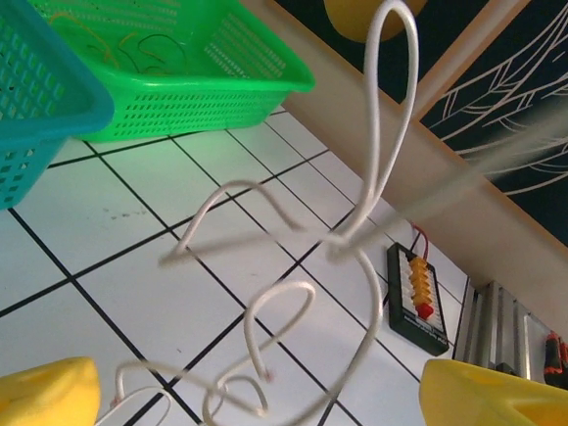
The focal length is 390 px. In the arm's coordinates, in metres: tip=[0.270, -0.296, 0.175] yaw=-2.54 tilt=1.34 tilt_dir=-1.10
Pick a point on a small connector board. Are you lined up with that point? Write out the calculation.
Small connector board: at (414, 306)
Going straight down, the gripper lands: below the picture
Offset right in the picture: about 0.287 m
Offset up in the picture: about 0.231 m
Picture right, in the arm's axes = (cos(yaw), sin(yaw)) = (cos(-2.54), sin(-2.54)) = (-0.824, -0.566)
Picture up, in the arm's axes = (-sin(yaw), cos(yaw)) = (0.566, -0.824)
Move = offset right * picture right + offset up * picture up = 0.287 * (-0.824, -0.566) + 0.231 * (0.566, -0.824) = (-0.106, -0.353) m
Goal = tip + move = (0.270, -0.296) + (-0.106, -0.353) = (0.164, -0.649) m
Length of the move = sqrt((-0.106)^2 + (-0.353)^2) = 0.369 m
Lined up (within 0.02 m)? 0.369 >= 0.02, so no
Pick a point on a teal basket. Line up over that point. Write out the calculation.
Teal basket: at (18, 93)
Going straight down, the gripper lands: below the picture
Offset right in the picture: about -0.139 m
Offset up in the picture: about 0.220 m
Picture right, in the arm's axes = (cos(yaw), sin(yaw)) = (cos(-2.54), sin(-2.54)) = (-0.824, -0.566)
Picture up, in the arm's axes = (-sin(yaw), cos(yaw)) = (0.566, -0.824)
Move = offset right * picture right + offset up * picture up = -0.139 * (-0.824, -0.566) + 0.220 * (0.566, -0.824) = (0.239, -0.103) m
Goal = tip + move = (0.270, -0.296) + (0.239, -0.103) = (0.509, -0.399) m
Length of the move = sqrt(0.239^2 + (-0.103)^2) = 0.260 m
Lined up before the move (within 0.02 m)? 0.260 >= 0.02, so no
